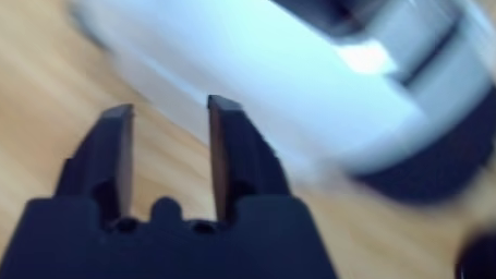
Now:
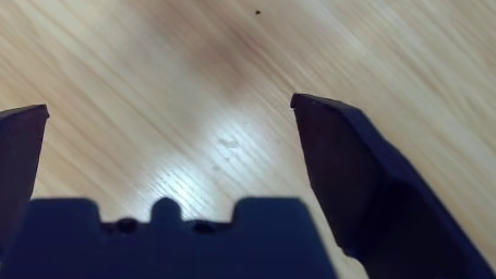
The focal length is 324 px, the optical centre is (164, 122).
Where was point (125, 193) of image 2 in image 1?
out of view
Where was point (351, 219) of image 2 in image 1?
on the gripper
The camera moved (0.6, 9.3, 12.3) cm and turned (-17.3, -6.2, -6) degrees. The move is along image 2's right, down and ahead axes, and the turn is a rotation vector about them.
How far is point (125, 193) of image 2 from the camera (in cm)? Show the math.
Match in image 1: out of view, so can't triangulate
Depth ≈ 24.4 cm
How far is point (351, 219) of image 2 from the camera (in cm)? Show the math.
Match in image 1: it moves with the camera, so can't triangulate
Depth ≈ 8.4 cm
